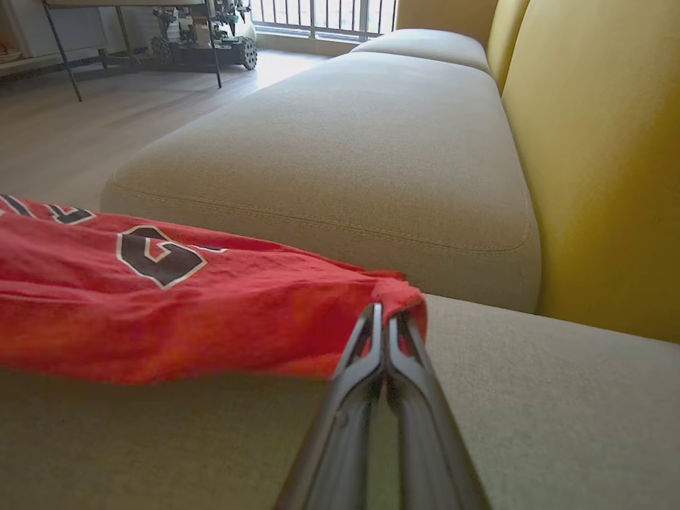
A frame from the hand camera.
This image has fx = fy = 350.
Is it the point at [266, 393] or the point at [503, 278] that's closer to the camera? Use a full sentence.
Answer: Of the point at [503, 278] and the point at [266, 393], the one nearer the lens is the point at [266, 393].
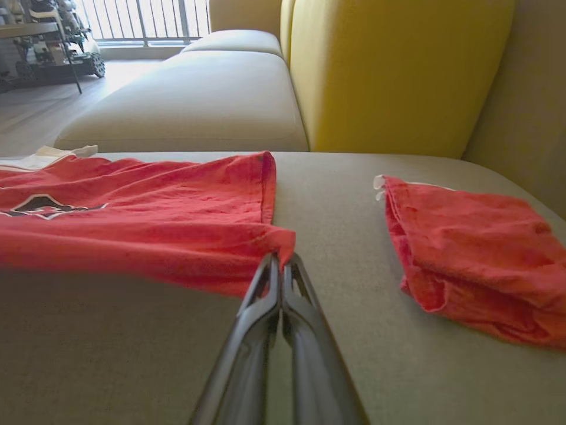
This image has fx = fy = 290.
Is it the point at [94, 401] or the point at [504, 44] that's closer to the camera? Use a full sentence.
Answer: Of the point at [504, 44] and the point at [94, 401], the one nearer the lens is the point at [94, 401].
